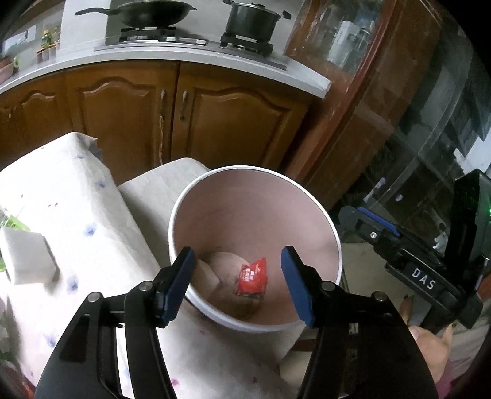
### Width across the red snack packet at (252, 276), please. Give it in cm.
About 5.4 cm

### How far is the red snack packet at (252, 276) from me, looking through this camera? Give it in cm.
About 33.0 cm

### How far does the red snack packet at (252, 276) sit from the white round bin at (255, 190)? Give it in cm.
About 16.2 cm

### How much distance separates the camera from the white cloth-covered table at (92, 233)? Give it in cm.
About 15.4 cm

